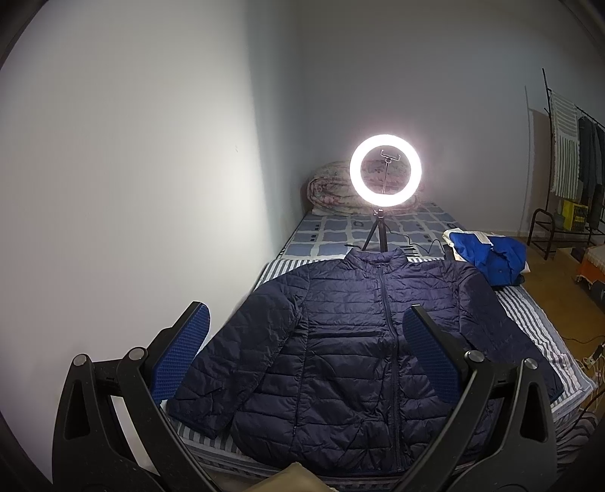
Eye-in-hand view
Query: The navy quilted puffer jacket at (363, 352) or point (287, 277): which one is farther away from the camera?
(1) the navy quilted puffer jacket at (363, 352)
(2) point (287, 277)
Result: 2
Query: What's the distance from my viewpoint to point (290, 341)?
(1) 175mm
(2) 294mm
(3) 493mm
(4) 828mm
Result: 3
Query: Which is the closer of the two, point (402, 275) or point (203, 286)?
(1) point (402, 275)
(2) point (203, 286)
Result: 2
Query: I want to know how far point (324, 221) is from the camera.
(1) 649mm
(2) 1380mm
(3) 306mm
Result: 2
Query: Point (152, 153) closer than 600mm to the lens?
(1) No
(2) Yes
Result: 2
